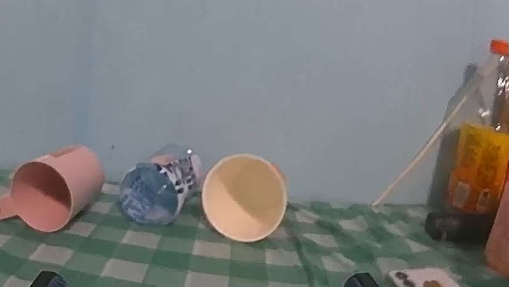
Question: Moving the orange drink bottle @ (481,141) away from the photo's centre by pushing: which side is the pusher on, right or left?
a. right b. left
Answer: b

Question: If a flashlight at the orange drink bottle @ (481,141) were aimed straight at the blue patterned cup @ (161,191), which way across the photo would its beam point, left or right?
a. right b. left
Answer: b

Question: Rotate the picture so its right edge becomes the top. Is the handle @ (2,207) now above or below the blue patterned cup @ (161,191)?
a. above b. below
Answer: b

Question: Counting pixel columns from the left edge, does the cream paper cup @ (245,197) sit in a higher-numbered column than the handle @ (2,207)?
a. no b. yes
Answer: b

